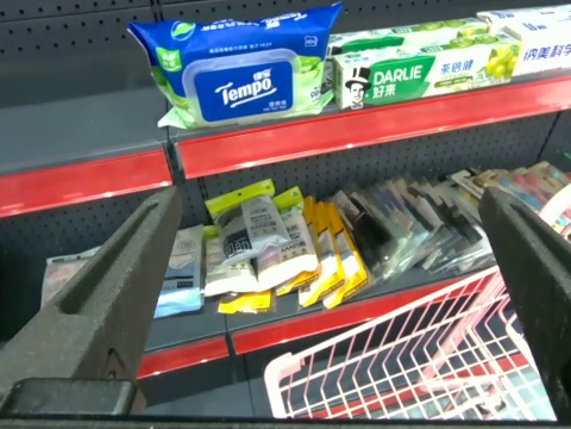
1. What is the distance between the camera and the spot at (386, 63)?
41.5 cm
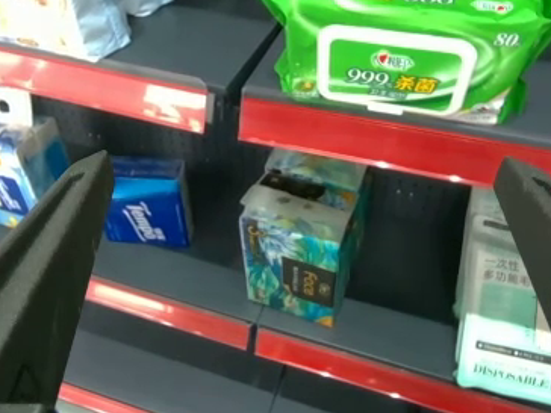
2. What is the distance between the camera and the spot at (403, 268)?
83.0 cm
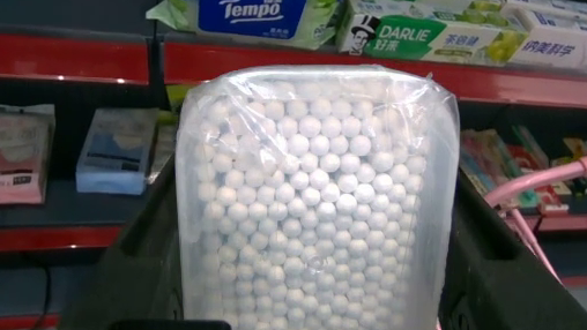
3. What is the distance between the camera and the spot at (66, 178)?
68.6 cm
